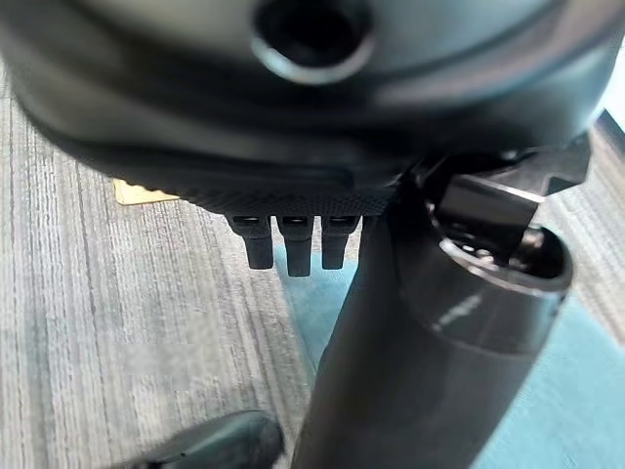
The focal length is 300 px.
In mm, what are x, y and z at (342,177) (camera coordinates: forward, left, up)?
(62, -3, 15)

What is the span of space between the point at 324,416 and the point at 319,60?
8.6 centimetres

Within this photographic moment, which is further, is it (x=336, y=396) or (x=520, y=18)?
(x=336, y=396)

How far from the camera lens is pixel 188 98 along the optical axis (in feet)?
0.17

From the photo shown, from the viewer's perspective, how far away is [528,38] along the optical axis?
0.142ft

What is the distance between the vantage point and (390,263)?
0.06 metres

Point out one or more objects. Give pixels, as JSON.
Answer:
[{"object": "cushion", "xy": [576, 391]}]

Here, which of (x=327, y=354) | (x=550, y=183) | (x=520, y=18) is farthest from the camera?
(x=327, y=354)

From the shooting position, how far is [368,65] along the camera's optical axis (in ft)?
0.16

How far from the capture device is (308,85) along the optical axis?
0.05 m

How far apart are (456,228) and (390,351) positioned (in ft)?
0.10

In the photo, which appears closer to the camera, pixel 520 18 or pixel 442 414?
pixel 520 18

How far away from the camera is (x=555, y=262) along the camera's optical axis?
0.191ft

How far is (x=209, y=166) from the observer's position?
62 millimetres

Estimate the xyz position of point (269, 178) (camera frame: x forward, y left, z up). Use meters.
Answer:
(0.064, 0.013, 0.015)

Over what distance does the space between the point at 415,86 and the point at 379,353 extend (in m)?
0.05

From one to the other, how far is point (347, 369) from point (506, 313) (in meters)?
0.04

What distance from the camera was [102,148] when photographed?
5.9 cm
